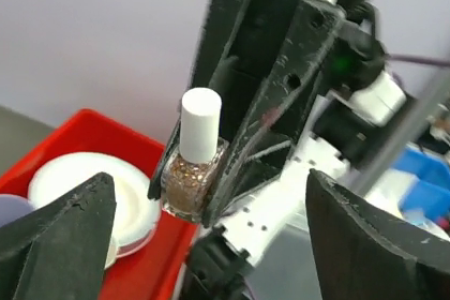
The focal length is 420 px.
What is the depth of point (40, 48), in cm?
80.6
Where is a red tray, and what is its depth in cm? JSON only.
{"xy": [137, 289], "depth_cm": 62.3}
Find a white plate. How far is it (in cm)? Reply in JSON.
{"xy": [137, 214], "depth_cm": 69.2}
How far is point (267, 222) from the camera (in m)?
0.553
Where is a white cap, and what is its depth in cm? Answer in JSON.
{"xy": [201, 104], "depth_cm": 16.4}
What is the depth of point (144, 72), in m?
0.794
